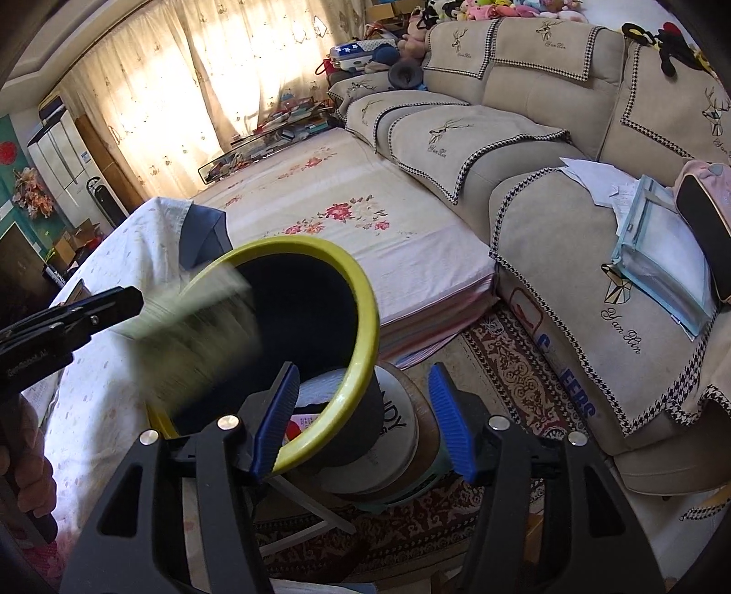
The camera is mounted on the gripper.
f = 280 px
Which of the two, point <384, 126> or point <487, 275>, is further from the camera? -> point <384, 126>
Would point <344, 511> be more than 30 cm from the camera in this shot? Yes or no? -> yes
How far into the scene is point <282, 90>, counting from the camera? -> 200 cm
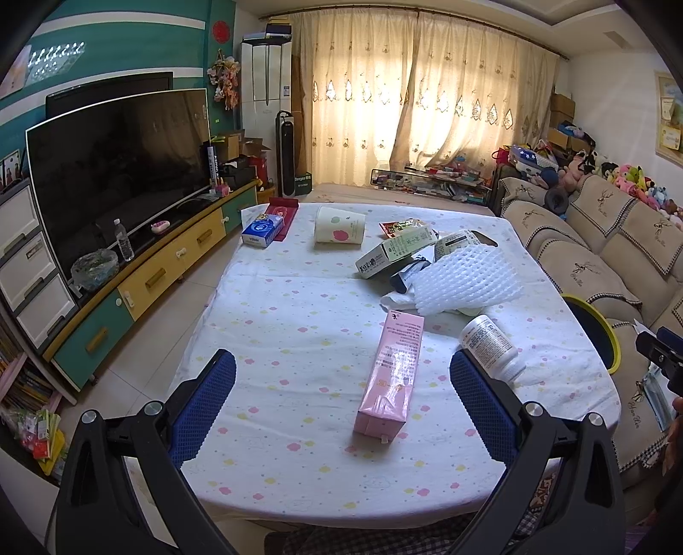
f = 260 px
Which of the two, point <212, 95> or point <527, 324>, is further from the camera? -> point <212, 95>
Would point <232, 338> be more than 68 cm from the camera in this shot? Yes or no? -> no
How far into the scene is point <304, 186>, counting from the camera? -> 264 cm
